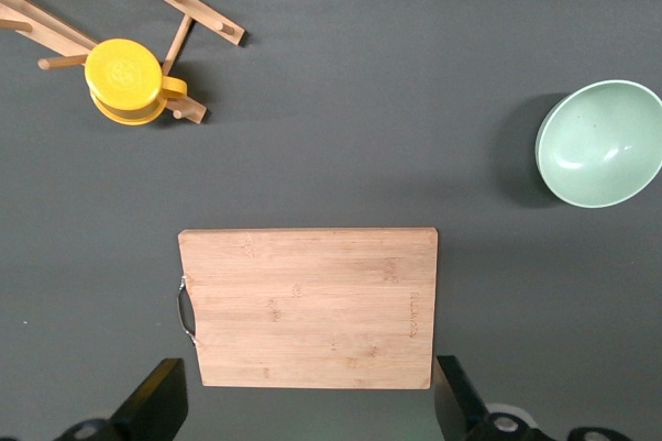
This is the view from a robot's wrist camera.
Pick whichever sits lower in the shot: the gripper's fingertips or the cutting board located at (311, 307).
In the shot, the gripper's fingertips appear lower than the cutting board located at (311, 307).

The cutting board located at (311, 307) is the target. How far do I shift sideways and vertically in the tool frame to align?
To center the cutting board located at (311, 307) on the tool axis, the gripper moves 2.6 centimetres left and 8.5 centimetres down.

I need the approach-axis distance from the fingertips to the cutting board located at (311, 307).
Along the tool axis, the cutting board located at (311, 307) sits beyond the tool tip by 39.9 centimetres.

